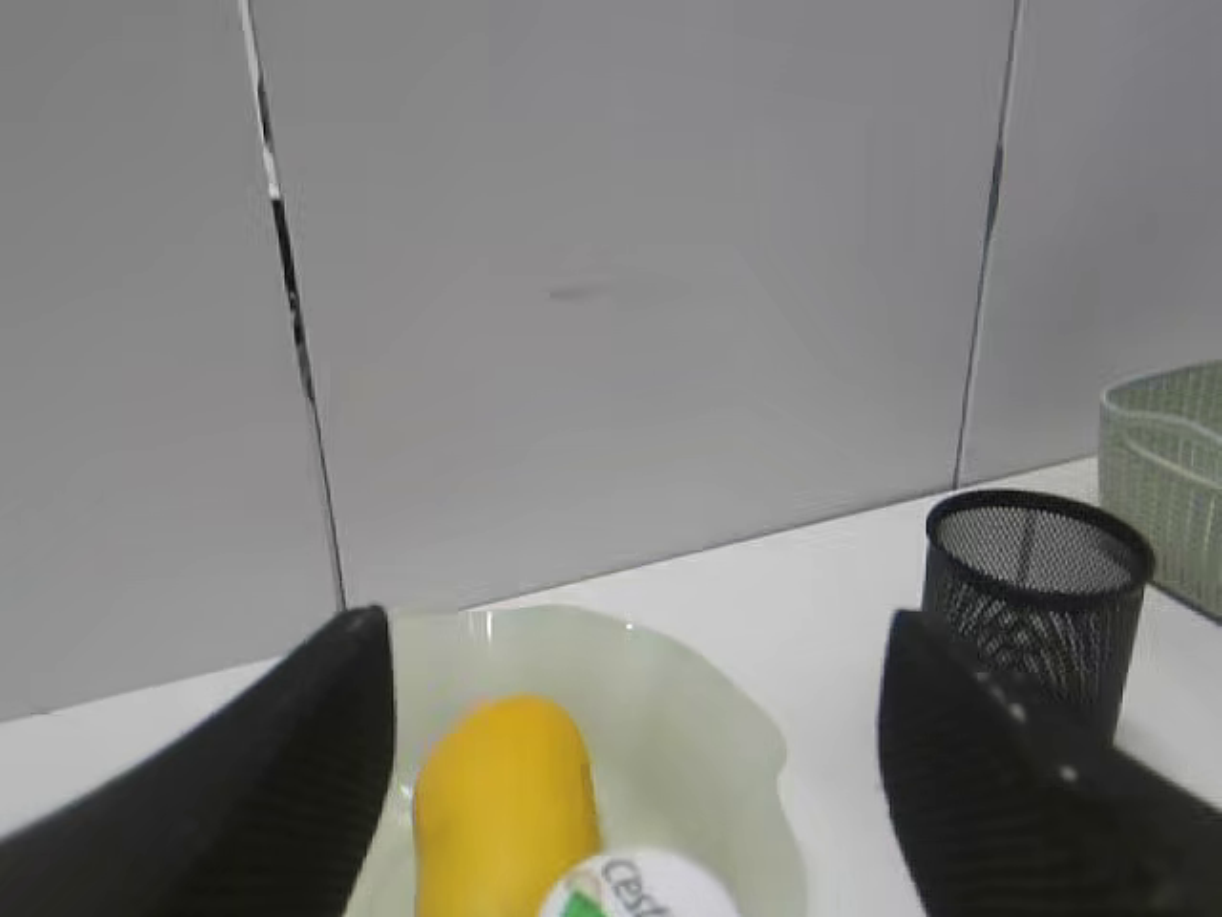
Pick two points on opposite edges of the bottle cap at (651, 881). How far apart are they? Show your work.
Physical span ≈ 2.4 cm
Opposite edges: (558, 881), (718, 881)
Span in the image = 718 - 558 = 160 px
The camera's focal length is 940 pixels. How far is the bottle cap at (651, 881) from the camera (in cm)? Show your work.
Distance = focal length * physical span / span in the image = 940 * 2.4 / 160 = 14.1 cm
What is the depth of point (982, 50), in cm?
50.3
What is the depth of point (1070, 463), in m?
0.655
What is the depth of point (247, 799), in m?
0.079
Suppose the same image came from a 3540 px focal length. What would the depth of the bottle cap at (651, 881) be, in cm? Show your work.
Distance = focal length * physical span / span in the image = 3540 * 2.4 / 160 = 53.1 cm
